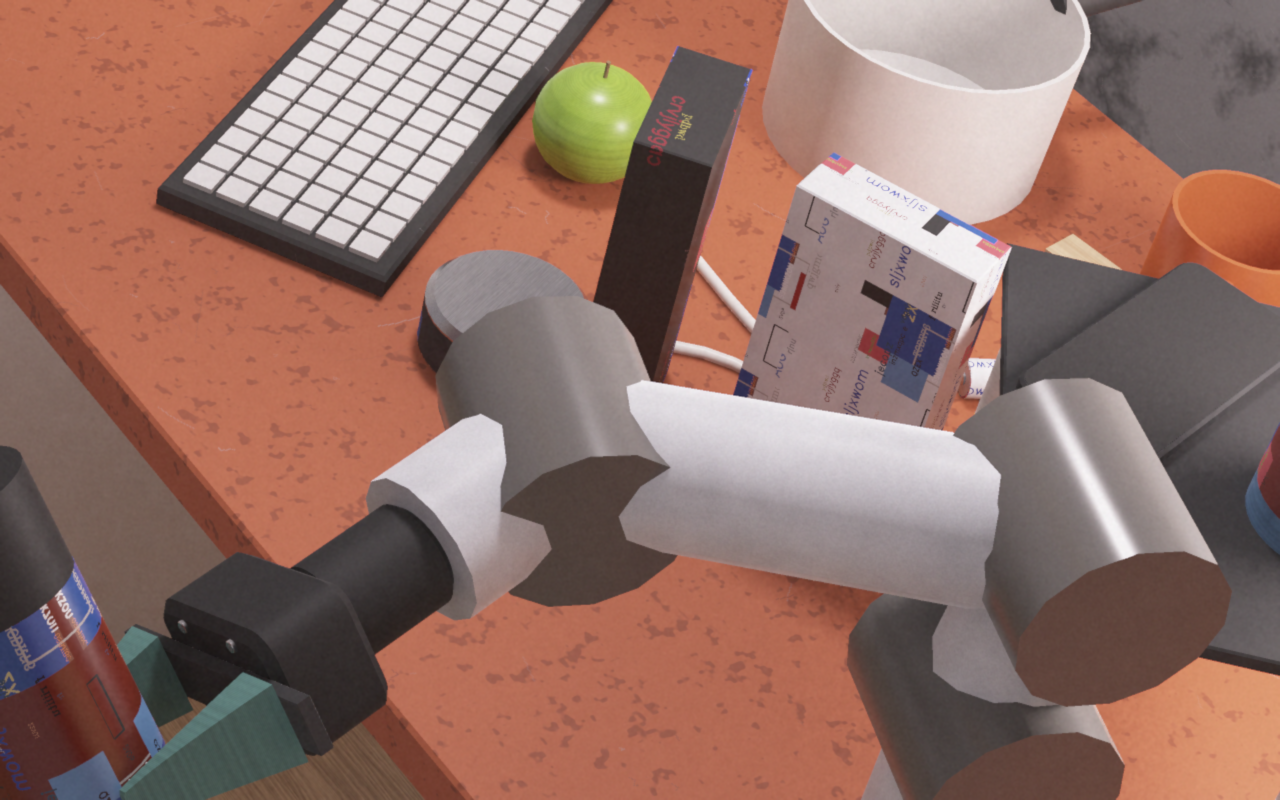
From the lens, the surface at x=582, y=724 is about 124 cm away.
Of the box @ x=670, y=201 and the surface at x=397, y=512, the more remote from the camera is the box @ x=670, y=201.
The estimated distance from the phone @ x=1174, y=354 to the box @ x=670, y=201 is 24 cm.
A straight line from the surface at x=617, y=429 to the surface at x=397, y=512 would be 8 cm long.
For the surface at x=1002, y=168 versus the phone @ x=1174, y=354, the deeper object is the surface at x=1002, y=168.
Of the surface at x=617, y=429 and the surface at x=884, y=391, the shallower in depth is the surface at x=617, y=429.
